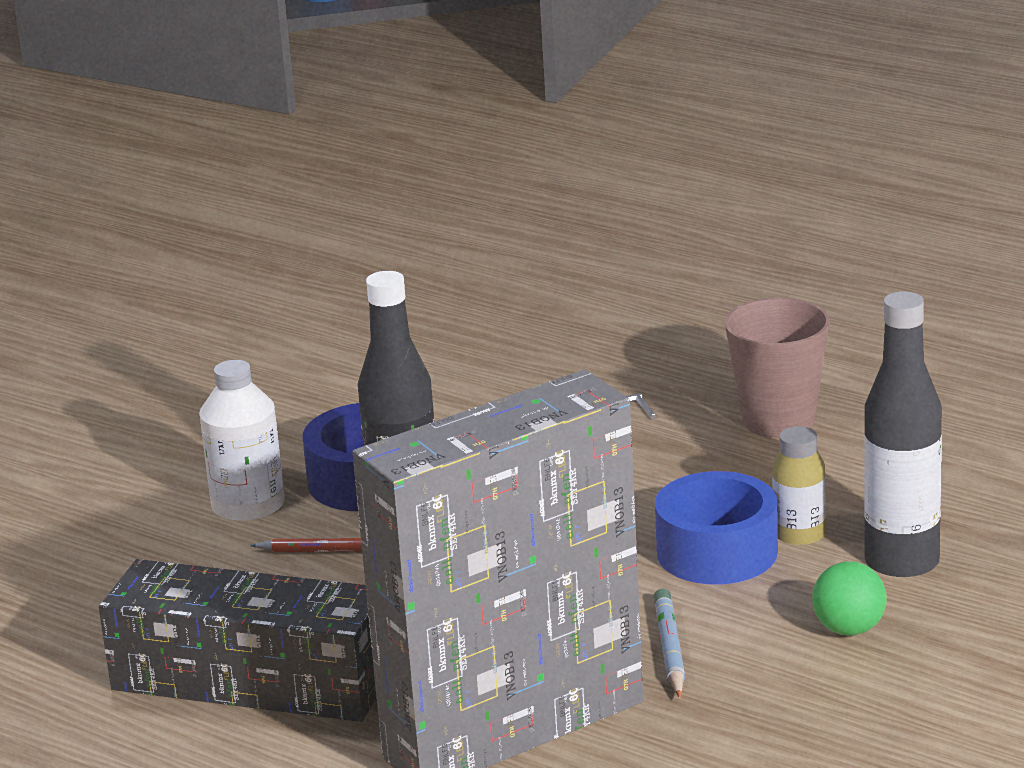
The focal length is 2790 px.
which of the bottle at [902, 449] and the surface at [514, 27] does the camera see from farther away
Reply in plain English.
The surface at [514, 27], I'd say.

which of the surface at [249, 535] and the box at [502, 574] does the camera see from farther away
Reply in plain English.
The surface at [249, 535], I'd say.

which of the surface at [594, 230] and the surface at [869, 619] does the camera see from farther away
Reply in plain English.
The surface at [594, 230], I'd say.

Between the bottle at [902, 449] and the surface at [514, 27], how far is it in meters? Reply in plain English.
Close to 1.33 m.

How far away does the surface at [678, 595] sit from the point where this was shot in meters? Reply in plain English.
Looks like 2.21 m.

how about the surface at [817, 475], is it farther than 5.2 m from the camera
(yes/no)
No

